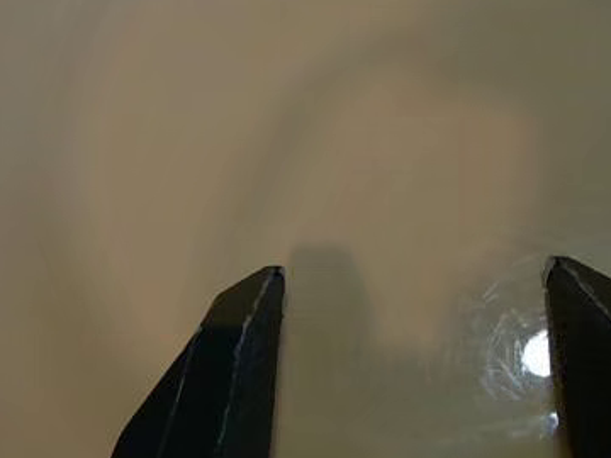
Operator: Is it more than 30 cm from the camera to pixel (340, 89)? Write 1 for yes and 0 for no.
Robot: 0
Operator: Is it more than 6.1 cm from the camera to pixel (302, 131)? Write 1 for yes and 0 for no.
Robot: 1
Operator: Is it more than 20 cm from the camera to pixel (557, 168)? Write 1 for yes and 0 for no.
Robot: 0
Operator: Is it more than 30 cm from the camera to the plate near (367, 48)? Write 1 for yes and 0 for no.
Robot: 0
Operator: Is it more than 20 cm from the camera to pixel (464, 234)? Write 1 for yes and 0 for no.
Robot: 0
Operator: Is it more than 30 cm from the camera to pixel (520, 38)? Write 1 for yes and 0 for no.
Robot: 0
